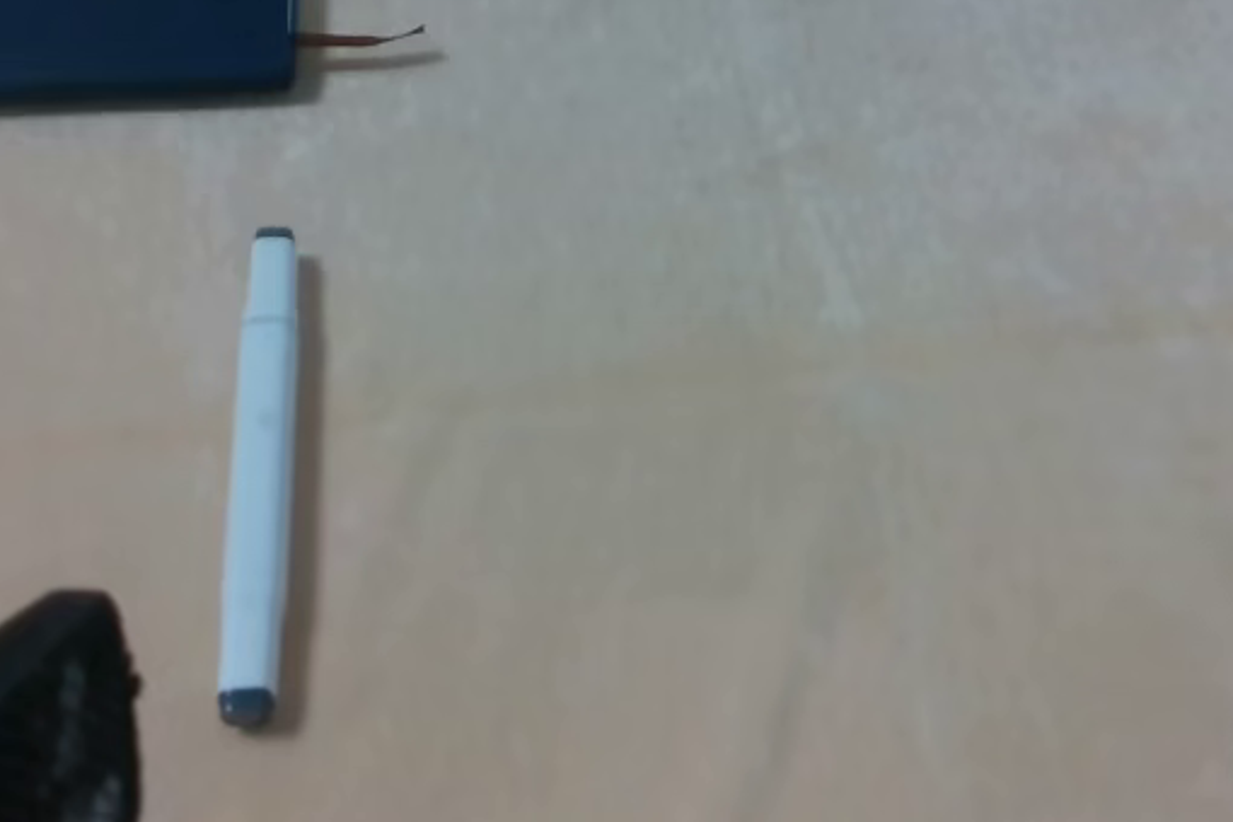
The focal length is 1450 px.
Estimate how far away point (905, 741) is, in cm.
36.5
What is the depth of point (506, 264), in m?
0.455
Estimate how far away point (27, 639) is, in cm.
10.6
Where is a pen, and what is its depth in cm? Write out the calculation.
Location: (269, 327)
Edge pixels: (230, 475), (291, 478)
Size in pixels = sqrt((291 - 230)^2 + (478 - 475)^2) = 61 px
Actual size ≈ 1.6 cm
Distance from the camera = focal length * actual size / size in pixels = 1450 * 1.6 / 61 = 38.0 cm
